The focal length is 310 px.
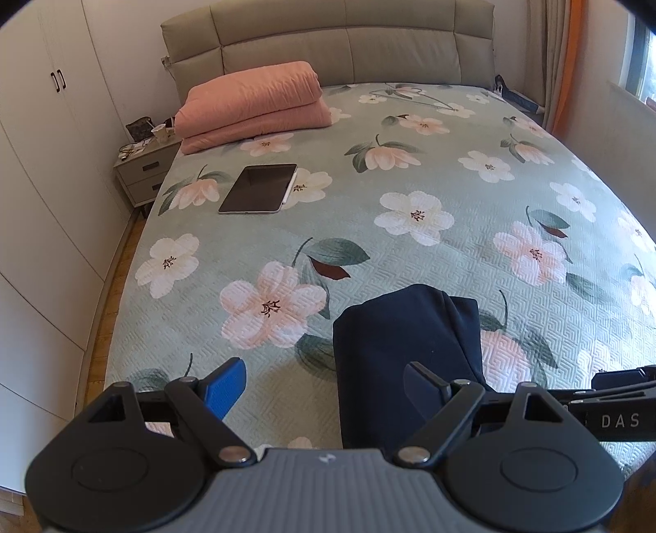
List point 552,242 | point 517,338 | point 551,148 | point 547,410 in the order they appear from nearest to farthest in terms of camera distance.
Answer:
point 547,410 < point 517,338 < point 552,242 < point 551,148

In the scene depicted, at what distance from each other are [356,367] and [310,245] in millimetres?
327

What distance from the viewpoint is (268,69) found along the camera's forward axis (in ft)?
3.286

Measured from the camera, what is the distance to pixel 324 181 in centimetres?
80.6

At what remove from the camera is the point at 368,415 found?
1.262ft

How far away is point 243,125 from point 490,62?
153.7cm

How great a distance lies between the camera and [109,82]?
111.6 cm

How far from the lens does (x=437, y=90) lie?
1.298 metres

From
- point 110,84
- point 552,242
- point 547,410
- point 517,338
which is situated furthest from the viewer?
point 110,84

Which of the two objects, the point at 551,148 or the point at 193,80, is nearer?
the point at 551,148

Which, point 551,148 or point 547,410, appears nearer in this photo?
point 547,410

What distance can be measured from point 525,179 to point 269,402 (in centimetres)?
96.4

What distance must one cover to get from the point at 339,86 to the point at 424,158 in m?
0.824

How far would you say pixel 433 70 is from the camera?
1.300 metres

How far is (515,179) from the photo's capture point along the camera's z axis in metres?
0.788

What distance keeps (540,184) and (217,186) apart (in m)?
1.017

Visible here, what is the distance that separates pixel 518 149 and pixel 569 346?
2.736 feet

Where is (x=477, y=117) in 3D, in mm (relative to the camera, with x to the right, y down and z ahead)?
(674, -767, 1089)

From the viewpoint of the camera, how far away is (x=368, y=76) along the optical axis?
51.55 inches

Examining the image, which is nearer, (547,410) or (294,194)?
(547,410)

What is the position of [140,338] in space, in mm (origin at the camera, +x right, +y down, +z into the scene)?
(-381, 99, 549)

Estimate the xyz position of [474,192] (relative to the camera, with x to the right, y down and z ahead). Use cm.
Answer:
(40.7, -26.8, 74.5)

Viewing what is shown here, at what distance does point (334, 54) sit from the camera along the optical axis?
119.8 cm
